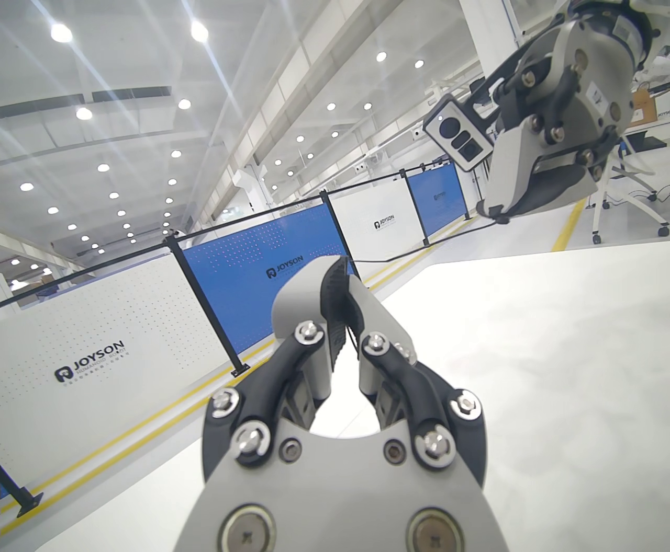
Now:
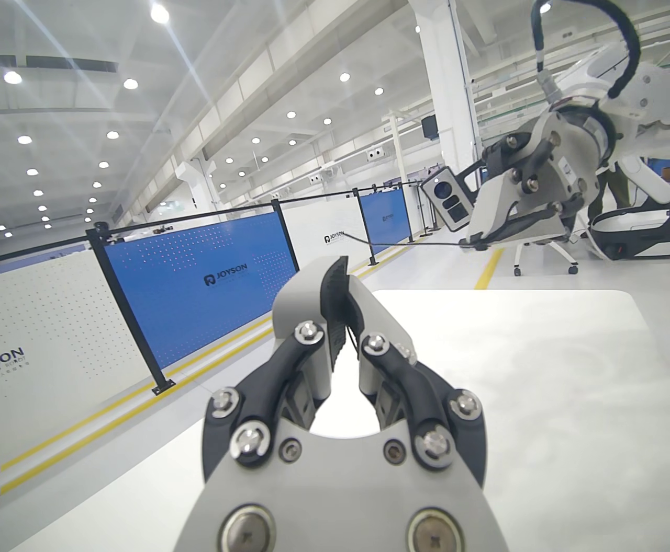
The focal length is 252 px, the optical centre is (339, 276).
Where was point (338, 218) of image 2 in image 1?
[387, 202]
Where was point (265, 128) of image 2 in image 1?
[307, 124]
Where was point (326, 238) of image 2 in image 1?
[376, 224]
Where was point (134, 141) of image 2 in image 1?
[195, 157]
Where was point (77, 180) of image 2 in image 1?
[152, 198]
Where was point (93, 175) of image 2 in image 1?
[165, 192]
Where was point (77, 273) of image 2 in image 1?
[162, 275]
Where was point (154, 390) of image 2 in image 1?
[232, 373]
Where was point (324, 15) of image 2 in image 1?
out of view
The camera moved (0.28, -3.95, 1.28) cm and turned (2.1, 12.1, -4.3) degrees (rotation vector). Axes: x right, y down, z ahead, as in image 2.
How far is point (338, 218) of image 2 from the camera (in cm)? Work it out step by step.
Match in image 1: (387, 202)
Lens distortion: small
Corrected for the turn = (387, 202) rotated by (-2.1, -12.1, 4.3) degrees = (338, 215)
Shift in y = 215 − 218 = -3 px, too small to triangulate
Depth by eye ≈ 325.6 cm
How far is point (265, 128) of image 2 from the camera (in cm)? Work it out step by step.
Match in image 1: (307, 124)
Lens distortion: small
Corrected for the turn = (307, 124) rotated by (-2.1, -12.1, 4.3) degrees = (264, 126)
Shift in y = 126 − 128 = -2 px, too small to triangulate
Depth by eye ≈ 494.5 cm
